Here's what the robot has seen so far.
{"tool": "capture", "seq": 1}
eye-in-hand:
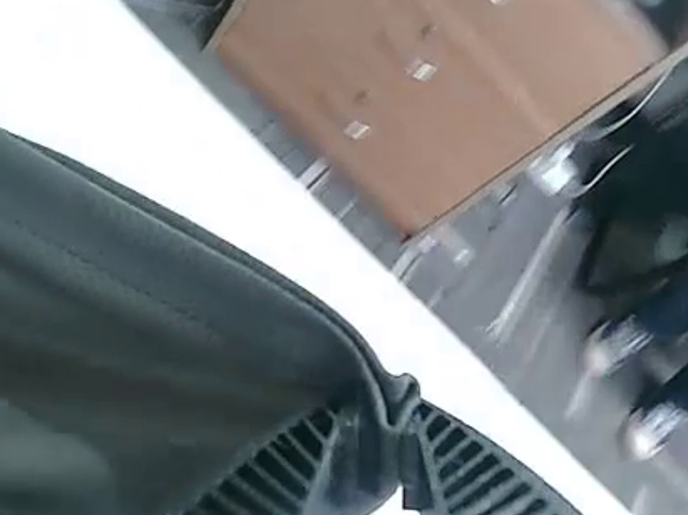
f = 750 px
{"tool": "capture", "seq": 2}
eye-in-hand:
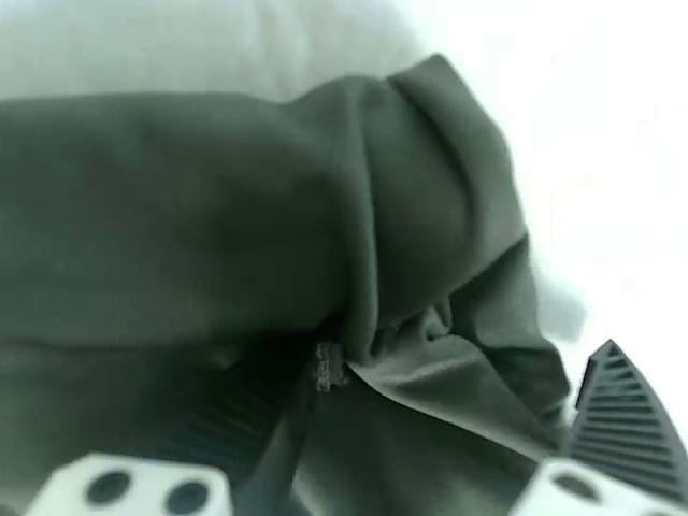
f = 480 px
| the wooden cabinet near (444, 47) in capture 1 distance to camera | 1.2 metres |
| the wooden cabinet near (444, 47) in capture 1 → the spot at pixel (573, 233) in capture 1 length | 0.7 metres |
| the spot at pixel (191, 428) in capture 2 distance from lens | 0.1 metres |
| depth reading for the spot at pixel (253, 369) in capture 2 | 0.1 metres |
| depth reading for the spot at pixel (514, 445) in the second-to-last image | 0.4 metres |
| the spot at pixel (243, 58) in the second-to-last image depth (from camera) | 1.5 metres |
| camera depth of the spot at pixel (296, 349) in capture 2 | 0.1 metres |
